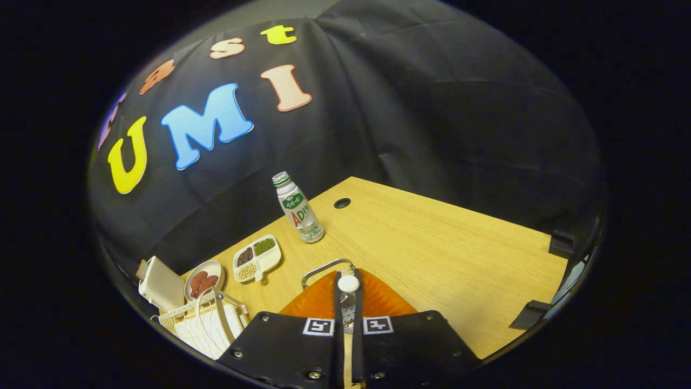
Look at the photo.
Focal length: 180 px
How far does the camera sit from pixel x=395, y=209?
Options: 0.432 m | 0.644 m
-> 0.432 m
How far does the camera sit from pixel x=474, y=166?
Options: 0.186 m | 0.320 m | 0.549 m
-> 0.549 m
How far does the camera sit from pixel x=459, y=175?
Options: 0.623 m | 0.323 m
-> 0.623 m
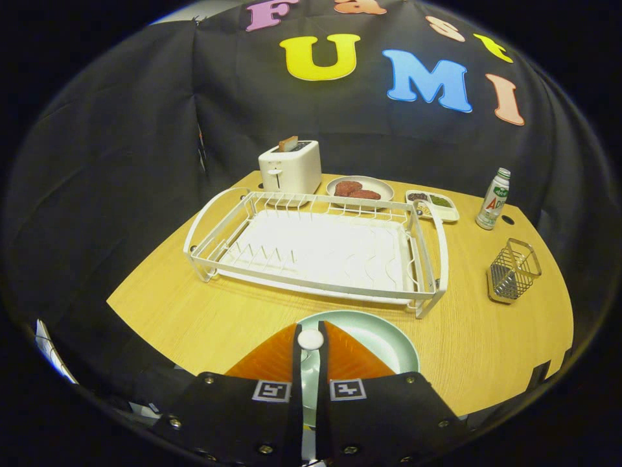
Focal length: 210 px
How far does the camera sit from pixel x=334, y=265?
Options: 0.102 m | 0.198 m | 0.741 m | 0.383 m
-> 0.383 m
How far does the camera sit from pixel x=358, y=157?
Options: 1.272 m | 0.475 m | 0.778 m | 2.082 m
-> 0.778 m
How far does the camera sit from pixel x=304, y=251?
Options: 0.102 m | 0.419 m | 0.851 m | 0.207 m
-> 0.419 m
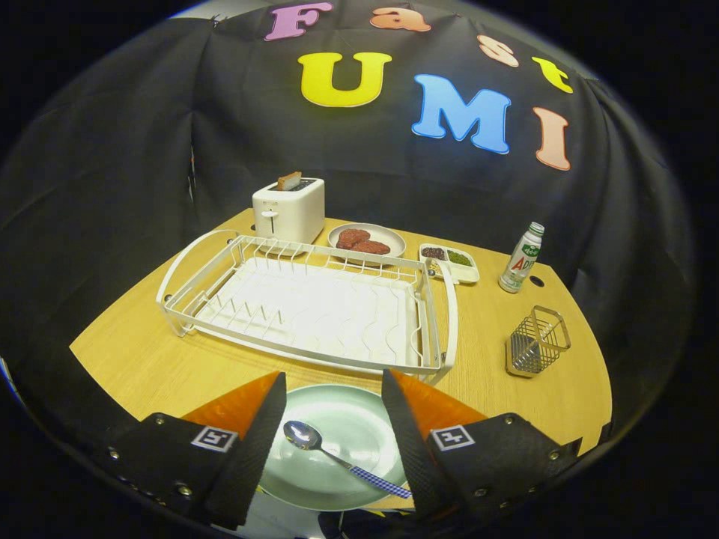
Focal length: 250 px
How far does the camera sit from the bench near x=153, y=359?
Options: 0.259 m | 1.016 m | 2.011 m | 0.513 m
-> 0.259 m
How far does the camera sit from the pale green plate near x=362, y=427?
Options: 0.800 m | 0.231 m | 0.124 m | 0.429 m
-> 0.231 m
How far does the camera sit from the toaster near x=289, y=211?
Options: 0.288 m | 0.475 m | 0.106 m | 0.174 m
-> 0.475 m
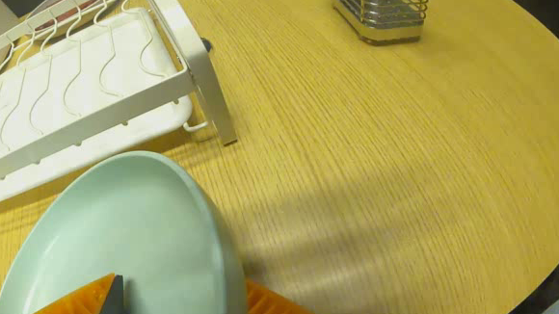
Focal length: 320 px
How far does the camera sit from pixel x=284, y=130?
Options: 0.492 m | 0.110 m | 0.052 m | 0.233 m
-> 0.233 m
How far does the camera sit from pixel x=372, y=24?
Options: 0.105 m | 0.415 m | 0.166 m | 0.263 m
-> 0.263 m
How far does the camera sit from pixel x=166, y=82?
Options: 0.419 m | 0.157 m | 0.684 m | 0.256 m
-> 0.157 m
